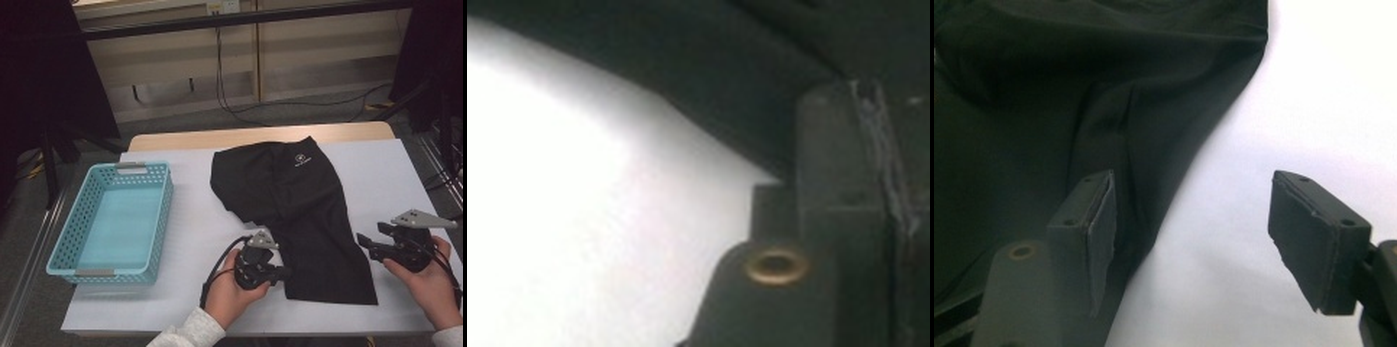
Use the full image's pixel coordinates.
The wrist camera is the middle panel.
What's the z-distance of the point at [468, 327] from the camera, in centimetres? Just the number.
11

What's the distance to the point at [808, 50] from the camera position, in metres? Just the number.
0.13

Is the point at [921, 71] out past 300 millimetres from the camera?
No.

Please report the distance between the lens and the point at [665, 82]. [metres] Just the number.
0.11

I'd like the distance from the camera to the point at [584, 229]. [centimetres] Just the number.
12

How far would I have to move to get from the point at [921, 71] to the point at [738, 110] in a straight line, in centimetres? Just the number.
4

